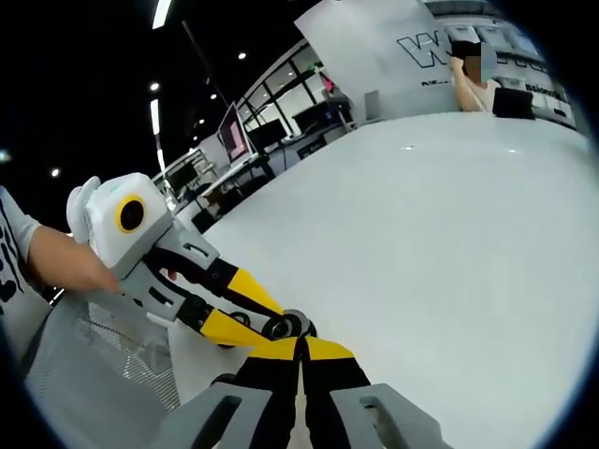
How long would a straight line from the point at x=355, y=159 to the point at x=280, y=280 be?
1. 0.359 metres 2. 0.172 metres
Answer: 1
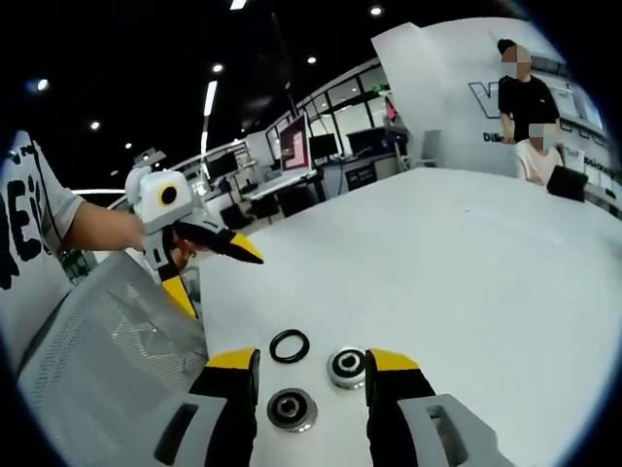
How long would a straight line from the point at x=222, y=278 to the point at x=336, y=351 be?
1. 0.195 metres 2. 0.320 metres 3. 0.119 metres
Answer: 2
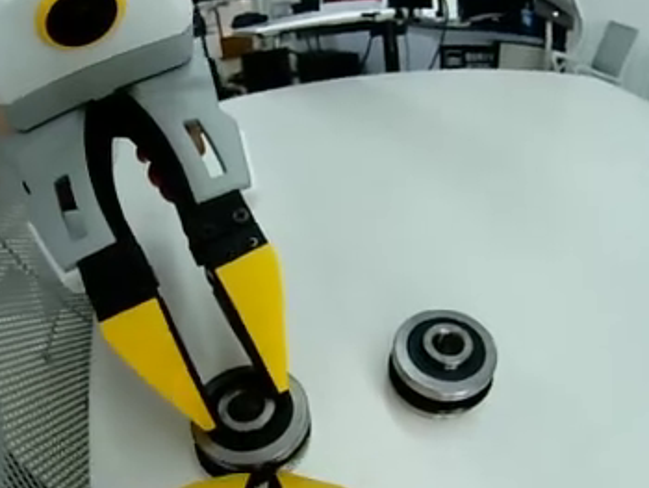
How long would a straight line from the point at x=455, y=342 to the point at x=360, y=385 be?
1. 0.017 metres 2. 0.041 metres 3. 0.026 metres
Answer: 2
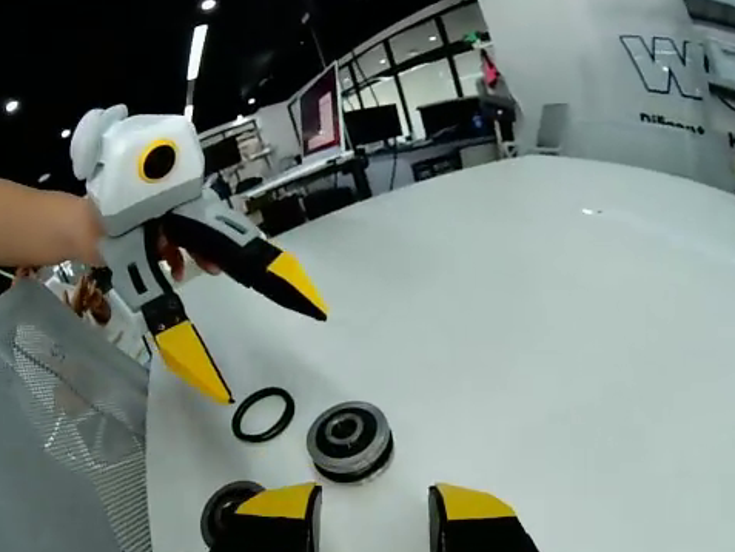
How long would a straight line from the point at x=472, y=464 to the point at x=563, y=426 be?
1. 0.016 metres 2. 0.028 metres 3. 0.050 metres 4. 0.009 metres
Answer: 3
